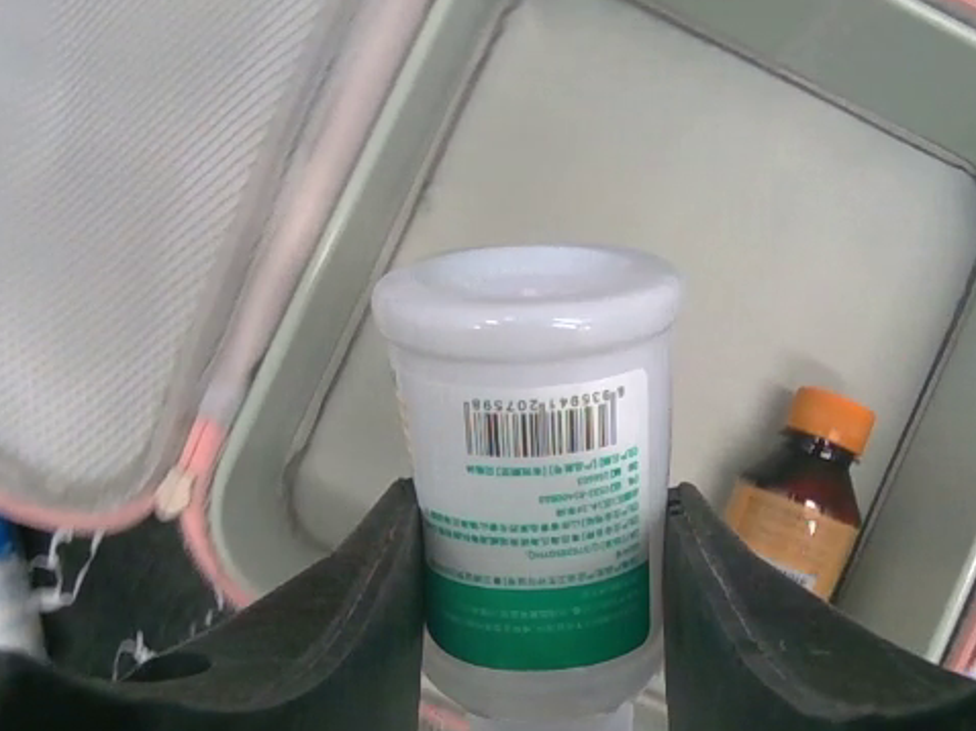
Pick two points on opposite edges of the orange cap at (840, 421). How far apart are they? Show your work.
Real size ~ 2.8 cm
Opposite edges: (791, 402), (869, 433)
Apparent size = sqrt((869 - 791)**2 + (433 - 402)**2) = 84 px
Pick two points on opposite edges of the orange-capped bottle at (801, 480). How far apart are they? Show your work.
Real size ~ 3.7 cm
Opposite edges: (762, 461), (861, 510)
Apparent size = sqrt((861 - 762)**2 + (510 - 461)**2) = 110 px
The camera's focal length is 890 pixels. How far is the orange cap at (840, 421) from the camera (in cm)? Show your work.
Depth = focal length * real size / apparent size = 890 * 2.8 / 84 = 29.7 cm
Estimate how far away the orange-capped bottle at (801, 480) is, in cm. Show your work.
Depth = focal length * real size / apparent size = 890 * 3.7 / 110 = 29.9 cm
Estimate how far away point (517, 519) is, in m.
0.117
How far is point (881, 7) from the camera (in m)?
0.274
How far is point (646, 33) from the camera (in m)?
0.331
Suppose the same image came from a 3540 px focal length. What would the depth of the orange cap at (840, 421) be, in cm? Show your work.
Depth = focal length * real size / apparent size = 3540 * 2.8 / 84 = 118.0 cm
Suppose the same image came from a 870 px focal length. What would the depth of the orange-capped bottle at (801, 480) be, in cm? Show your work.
Depth = focal length * real size / apparent size = 870 * 3.7 / 110 = 29.3 cm
